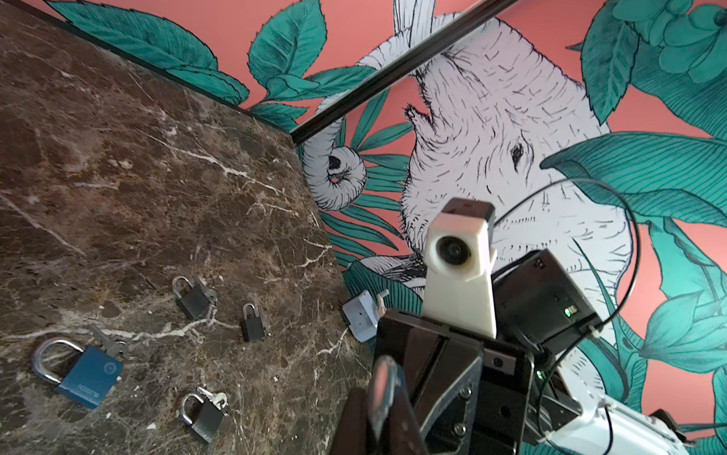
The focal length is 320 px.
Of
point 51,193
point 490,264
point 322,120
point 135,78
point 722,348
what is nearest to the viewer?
point 490,264

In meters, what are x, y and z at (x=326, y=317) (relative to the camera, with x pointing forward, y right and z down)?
(0.661, -0.074, 0.166)

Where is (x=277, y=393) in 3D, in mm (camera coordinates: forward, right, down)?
(473, -122, 219)

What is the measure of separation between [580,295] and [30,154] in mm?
507

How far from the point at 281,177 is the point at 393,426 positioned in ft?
2.265

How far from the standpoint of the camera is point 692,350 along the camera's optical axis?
600mm

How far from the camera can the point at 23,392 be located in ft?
0.854

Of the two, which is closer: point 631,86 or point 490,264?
point 490,264

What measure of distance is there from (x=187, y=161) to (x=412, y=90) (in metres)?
0.551

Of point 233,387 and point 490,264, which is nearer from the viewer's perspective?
point 490,264

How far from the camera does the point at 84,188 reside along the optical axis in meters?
0.356

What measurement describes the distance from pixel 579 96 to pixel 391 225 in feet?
1.612

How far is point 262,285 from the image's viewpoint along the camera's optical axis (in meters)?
0.534

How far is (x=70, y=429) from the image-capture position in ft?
0.903

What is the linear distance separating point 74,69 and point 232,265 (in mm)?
292

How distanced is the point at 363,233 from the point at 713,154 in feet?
2.380

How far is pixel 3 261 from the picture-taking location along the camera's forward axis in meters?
0.278

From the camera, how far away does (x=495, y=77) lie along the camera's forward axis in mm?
736

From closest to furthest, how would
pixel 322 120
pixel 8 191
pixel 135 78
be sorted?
1. pixel 8 191
2. pixel 135 78
3. pixel 322 120

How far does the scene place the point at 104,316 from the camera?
1.068 feet

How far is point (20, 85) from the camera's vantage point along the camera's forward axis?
0.340 metres

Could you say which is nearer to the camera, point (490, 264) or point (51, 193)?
point (490, 264)

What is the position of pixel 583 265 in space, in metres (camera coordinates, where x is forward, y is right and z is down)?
(0.665, 0.462, 0.074)
